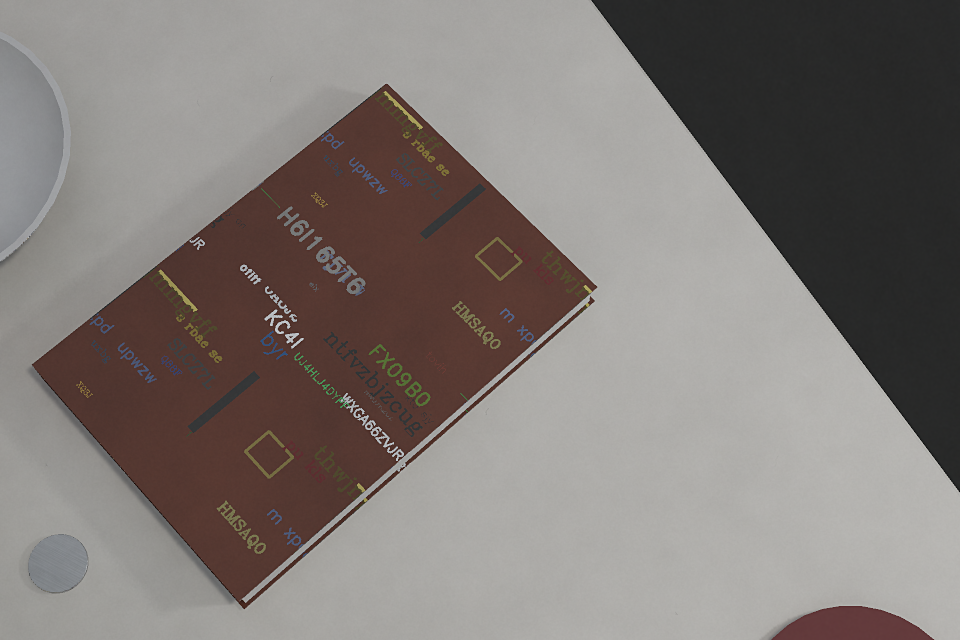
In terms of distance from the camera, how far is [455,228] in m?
0.684

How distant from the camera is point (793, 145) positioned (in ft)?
4.042

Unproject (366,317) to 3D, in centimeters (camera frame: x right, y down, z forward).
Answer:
(-4.8, -0.1, 66.9)

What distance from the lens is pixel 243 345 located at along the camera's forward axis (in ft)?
2.178

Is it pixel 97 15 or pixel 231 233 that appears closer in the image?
pixel 231 233

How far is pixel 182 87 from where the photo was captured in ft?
2.389

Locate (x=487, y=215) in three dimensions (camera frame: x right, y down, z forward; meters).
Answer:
(0.003, -0.046, 0.686)

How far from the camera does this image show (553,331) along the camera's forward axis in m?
0.682

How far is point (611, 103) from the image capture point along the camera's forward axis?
0.726m

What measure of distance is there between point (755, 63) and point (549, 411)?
624mm

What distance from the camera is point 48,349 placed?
2.232 ft

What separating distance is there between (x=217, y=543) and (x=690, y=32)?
79.1 centimetres

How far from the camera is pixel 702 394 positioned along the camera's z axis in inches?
26.53

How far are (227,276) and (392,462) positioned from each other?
11.0 cm

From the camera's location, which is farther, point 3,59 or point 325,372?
point 3,59

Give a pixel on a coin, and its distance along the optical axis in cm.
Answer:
[58, 563], 64.4 cm

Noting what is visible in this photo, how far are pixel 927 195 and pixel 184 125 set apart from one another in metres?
0.574
